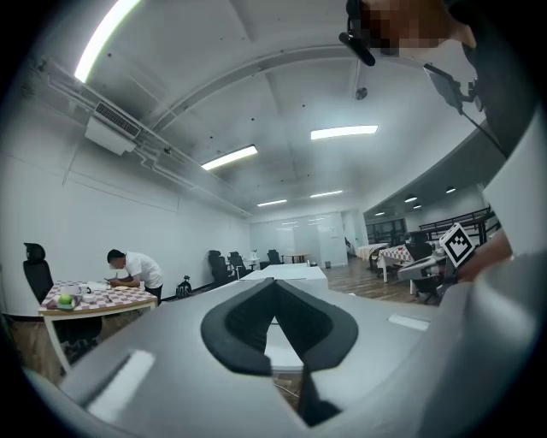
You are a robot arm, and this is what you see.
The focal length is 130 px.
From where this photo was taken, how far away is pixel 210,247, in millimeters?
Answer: Around 4078 mm.
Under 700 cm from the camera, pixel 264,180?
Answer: yes
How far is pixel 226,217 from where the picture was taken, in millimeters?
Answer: About 5145 mm from the camera.
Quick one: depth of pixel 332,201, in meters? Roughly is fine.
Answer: Around 5.77 m.
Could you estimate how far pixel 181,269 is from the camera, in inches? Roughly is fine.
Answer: 113 in or so.
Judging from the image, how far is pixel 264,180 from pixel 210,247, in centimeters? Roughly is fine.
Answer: ~331 cm
